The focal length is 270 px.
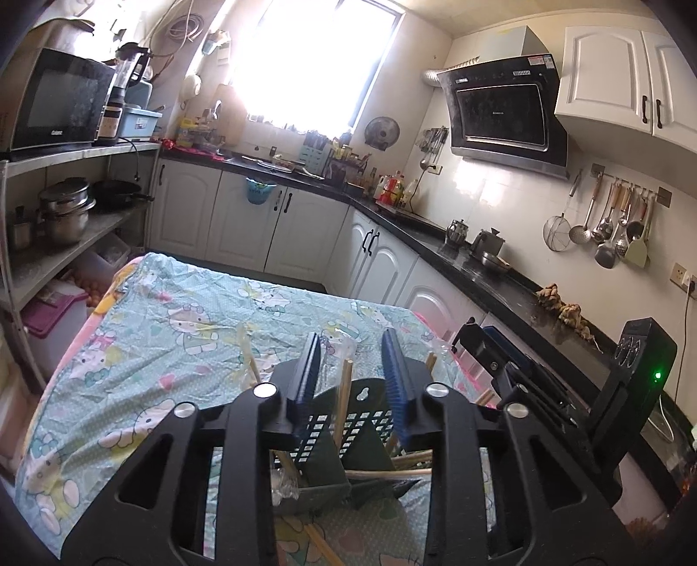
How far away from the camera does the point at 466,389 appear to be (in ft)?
1.62

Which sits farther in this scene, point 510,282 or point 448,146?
point 448,146

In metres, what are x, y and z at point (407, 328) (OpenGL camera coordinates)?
(0.156, -0.132, -0.677)

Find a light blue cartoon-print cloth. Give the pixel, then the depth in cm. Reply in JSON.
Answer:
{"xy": [165, 344], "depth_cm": 33.7}

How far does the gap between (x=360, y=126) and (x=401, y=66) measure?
72.5 centimetres

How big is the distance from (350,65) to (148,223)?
196.1cm

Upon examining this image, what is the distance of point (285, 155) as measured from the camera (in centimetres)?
187.5

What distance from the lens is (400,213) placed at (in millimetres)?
1270

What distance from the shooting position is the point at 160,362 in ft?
0.99

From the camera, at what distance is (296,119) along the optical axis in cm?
183.6

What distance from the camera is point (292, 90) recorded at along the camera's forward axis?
1724mm

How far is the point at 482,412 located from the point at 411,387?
0.03m

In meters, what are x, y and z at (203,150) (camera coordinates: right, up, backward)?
(-0.853, 0.749, -1.293)

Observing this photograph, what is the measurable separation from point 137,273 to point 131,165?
1234 millimetres

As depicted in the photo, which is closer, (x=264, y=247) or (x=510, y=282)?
(x=510, y=282)

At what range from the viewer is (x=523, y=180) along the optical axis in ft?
3.61

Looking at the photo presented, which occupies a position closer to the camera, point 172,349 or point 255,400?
point 255,400

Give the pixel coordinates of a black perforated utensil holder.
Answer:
(348,431)

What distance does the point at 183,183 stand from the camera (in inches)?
50.08
